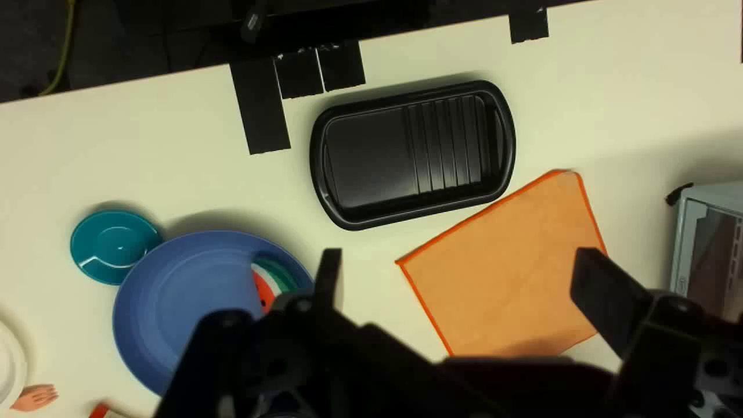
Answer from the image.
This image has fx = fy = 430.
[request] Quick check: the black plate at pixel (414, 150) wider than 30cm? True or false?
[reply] false
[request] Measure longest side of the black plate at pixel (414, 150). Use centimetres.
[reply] 25.3cm
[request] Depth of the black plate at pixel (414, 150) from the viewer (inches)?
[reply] 21.3in
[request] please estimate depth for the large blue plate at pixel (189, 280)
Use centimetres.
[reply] 54.1cm
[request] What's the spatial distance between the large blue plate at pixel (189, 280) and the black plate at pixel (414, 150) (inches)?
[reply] 13.0in
